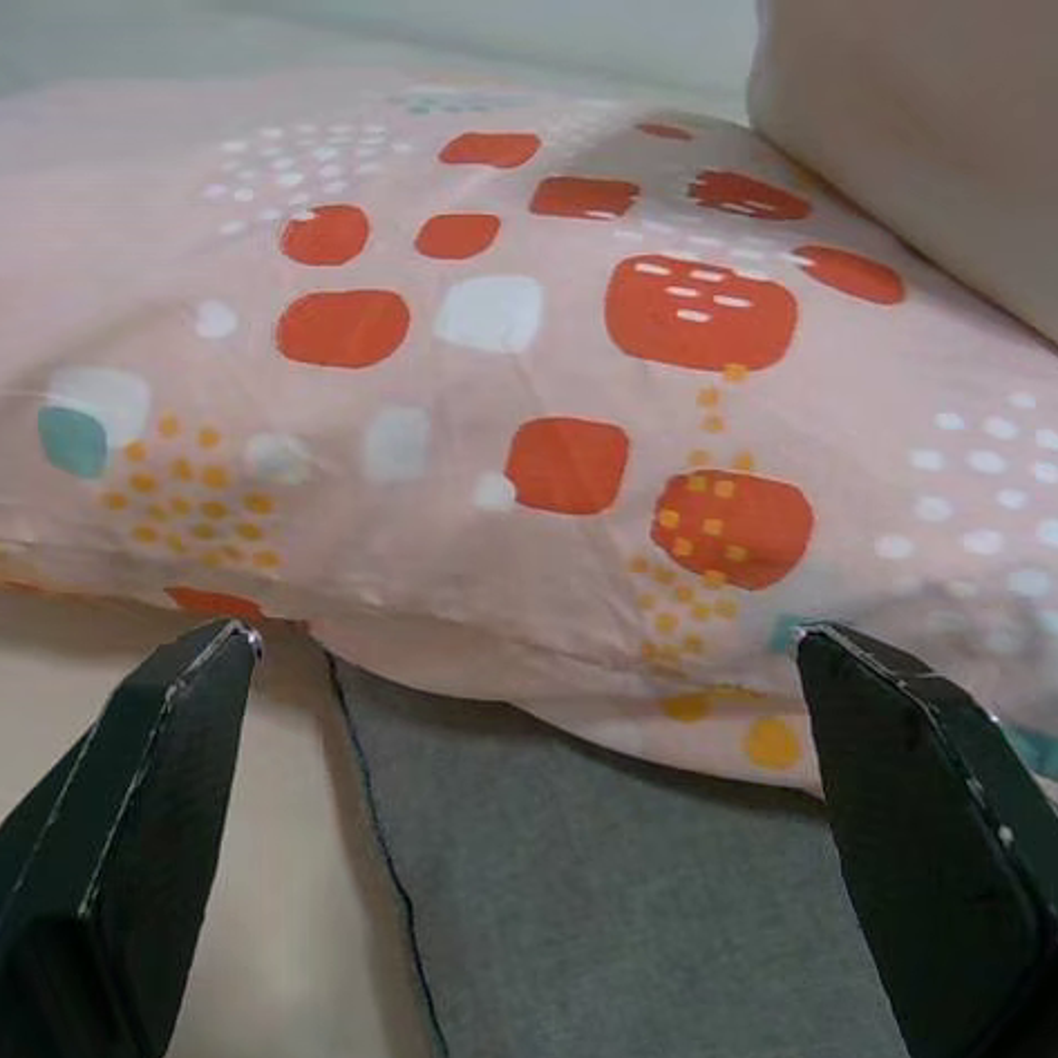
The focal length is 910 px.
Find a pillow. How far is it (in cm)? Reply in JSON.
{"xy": [524, 390], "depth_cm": 23.4}
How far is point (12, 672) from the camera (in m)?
0.382
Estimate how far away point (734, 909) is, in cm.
27.3
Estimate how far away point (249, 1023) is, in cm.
31.3
